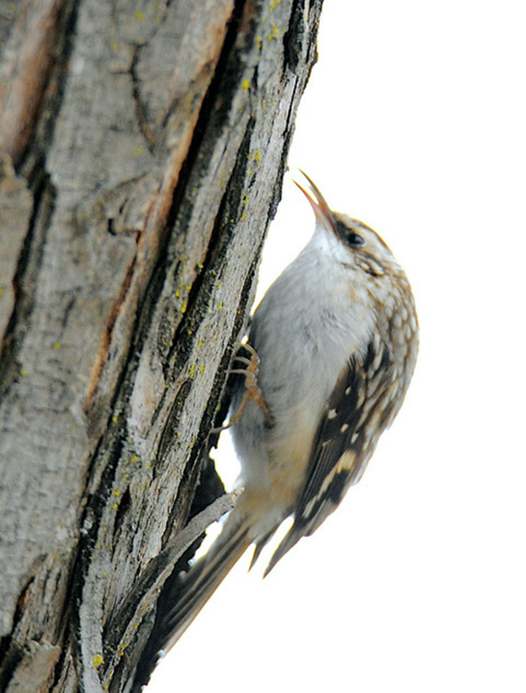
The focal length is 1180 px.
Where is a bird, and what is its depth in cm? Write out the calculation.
Position in the image: (310, 393)
Opposite edges: (164, 649), (376, 233)
Size in pixels = sqrt((376 - 164)^2 + (649 - 233)^2) = 467 px
True size ≈ 10.5 cm
Depth = focal length * true size / size in pixels = 1180 * 10.5 / 467 = 26.5 cm
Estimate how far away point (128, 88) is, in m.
0.149
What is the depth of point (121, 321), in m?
0.156
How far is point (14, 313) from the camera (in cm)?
14.9
